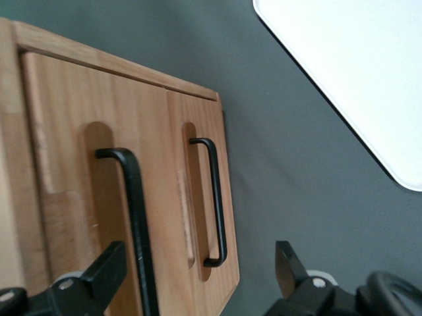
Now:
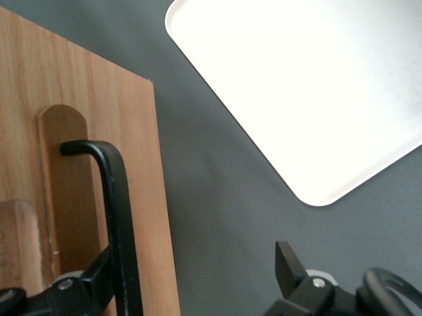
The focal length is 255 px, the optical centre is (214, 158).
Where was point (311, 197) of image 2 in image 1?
[411, 182]
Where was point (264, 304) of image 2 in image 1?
[349, 284]
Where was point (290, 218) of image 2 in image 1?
[384, 202]
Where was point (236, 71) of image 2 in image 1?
[330, 50]
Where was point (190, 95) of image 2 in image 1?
[277, 75]
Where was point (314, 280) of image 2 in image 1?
on the gripper
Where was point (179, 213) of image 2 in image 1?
[261, 194]
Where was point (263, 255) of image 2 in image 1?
[351, 238]
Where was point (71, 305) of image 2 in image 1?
on the gripper
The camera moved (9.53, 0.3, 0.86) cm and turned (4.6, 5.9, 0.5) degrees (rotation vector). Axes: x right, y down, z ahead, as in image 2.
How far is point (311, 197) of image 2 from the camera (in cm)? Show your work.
In image 1: (411, 182)
Lens distortion: small
With the camera's turn undone = (411, 182) rotated by (-4.6, -5.9, -0.5) degrees = (374, 199)
Parallax in x = 374 - 311 = 63 px
Pixels from centre = 374 - 214 = 160 px
Depth = (focal length × move right - pixels from centre × move ahead) / parallax = (255 × 9.53 - 160 × 0.86) / 63 = (2430.15 - 137.6) / 63 = 2292.55 / 63 = 36.4 cm
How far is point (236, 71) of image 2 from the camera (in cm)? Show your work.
In image 1: (330, 50)
Lens distortion: small
With the camera's turn undone = (330, 50) rotated by (-4.6, -5.9, -0.5) degrees = (296, 76)
Parallax in x = 296 - 236 = 60 px
Pixels from centre = 296 - 214 = 82 px
Depth = (focal length × move right - pixels from centre × move ahead) / parallax = (255 × 9.53 - 82 × 0.86) / 60 = (2430.15 - 70.52) / 60 = 2359.63 / 60 = 39.3 cm
